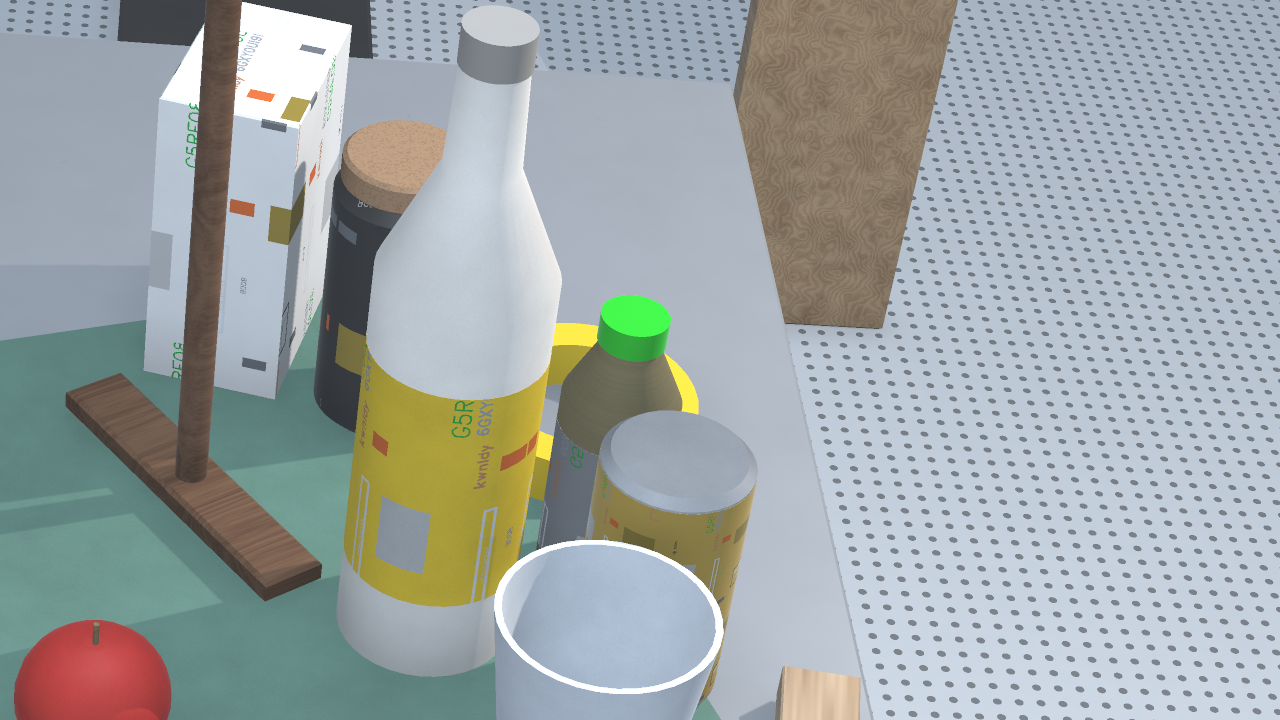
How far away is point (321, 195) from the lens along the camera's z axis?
1.47 metres

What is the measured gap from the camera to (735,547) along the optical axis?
128.1 cm

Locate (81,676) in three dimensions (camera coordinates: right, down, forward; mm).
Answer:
(-220, 124, 1218)

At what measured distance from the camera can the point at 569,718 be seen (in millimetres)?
1189

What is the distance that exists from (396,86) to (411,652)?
0.48m

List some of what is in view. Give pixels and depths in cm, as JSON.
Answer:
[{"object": "box", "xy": [261, 197], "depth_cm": 139.9}]

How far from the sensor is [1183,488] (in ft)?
9.69

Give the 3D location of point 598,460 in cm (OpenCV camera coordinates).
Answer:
(-1.7, 4.1, 127.7)

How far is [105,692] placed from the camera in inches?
47.94

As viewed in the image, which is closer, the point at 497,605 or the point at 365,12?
the point at 497,605

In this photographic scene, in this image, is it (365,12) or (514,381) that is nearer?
(514,381)

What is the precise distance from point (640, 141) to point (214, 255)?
16.85 inches

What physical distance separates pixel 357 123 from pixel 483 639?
0.43 m

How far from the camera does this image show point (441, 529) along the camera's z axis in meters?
1.28

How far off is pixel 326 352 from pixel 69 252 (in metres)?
0.18

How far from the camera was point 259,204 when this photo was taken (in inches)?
55.17

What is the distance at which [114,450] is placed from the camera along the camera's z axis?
141.2 centimetres
